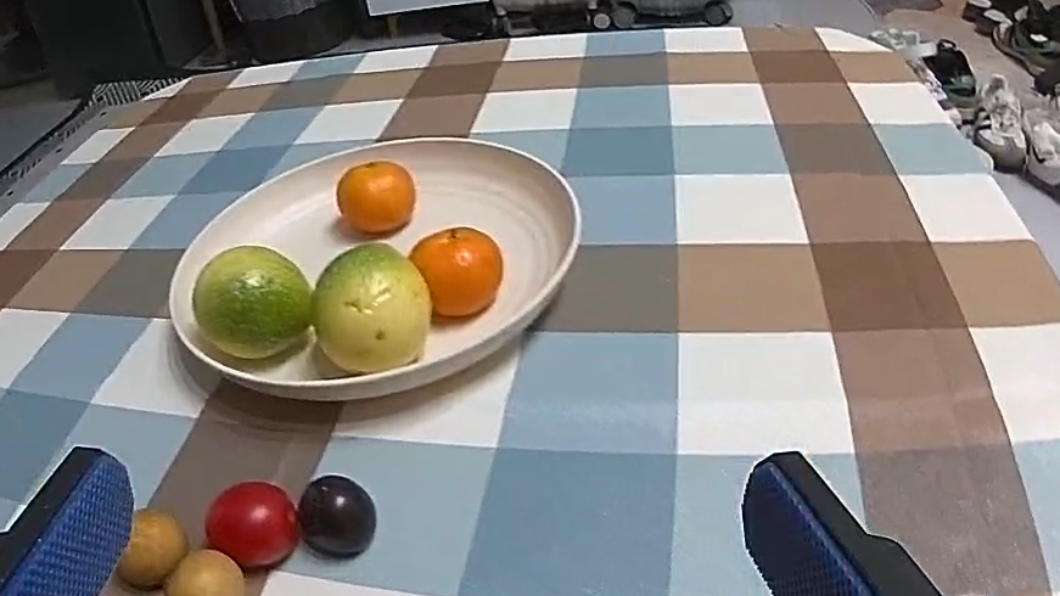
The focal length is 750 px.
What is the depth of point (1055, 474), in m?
0.190
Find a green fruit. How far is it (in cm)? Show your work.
Pixel: (373, 302)
Opposite edges: (371, 243), (371, 371)
Span in the image = 371 − 243 = 128 px
Actual span ≈ 5.0 cm
Depth = focal length × actual span / span in the image = 750 × 5.0 / 128 = 29.3 cm
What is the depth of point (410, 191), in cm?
38.5
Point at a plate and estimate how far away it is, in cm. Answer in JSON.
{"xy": [487, 186], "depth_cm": 40.3}
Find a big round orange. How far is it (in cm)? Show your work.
Pixel: (460, 263)
Opposite edges: (444, 230), (480, 310)
Span in the image = √((480 − 444)² + (310 − 230)²) = 88 px
Actual span ≈ 3.7 cm
Depth = focal length × actual span / span in the image = 750 × 3.7 / 88 = 31.5 cm
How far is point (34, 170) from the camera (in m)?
1.889
